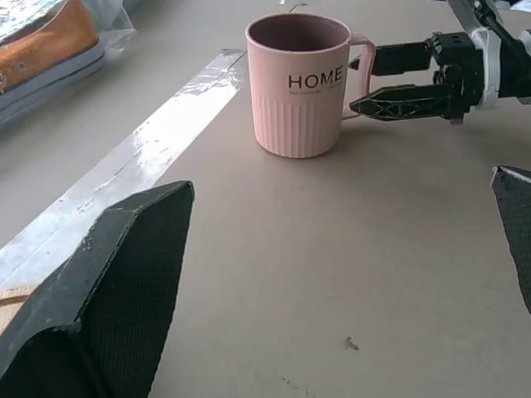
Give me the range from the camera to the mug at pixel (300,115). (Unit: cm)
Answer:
33.3 centimeters
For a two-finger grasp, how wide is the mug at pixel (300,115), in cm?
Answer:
10.0 centimeters
